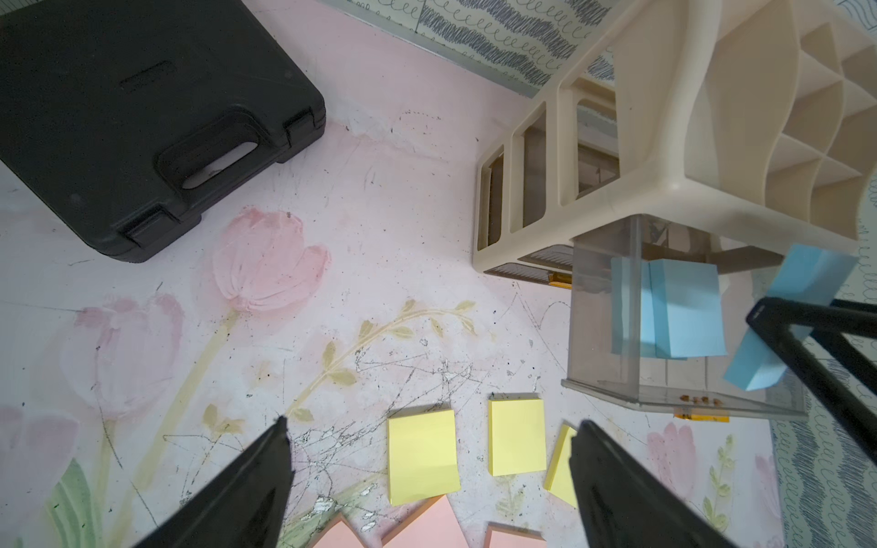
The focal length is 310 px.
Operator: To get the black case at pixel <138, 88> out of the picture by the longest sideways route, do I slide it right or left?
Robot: right
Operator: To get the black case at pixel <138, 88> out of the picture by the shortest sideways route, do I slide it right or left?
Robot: left
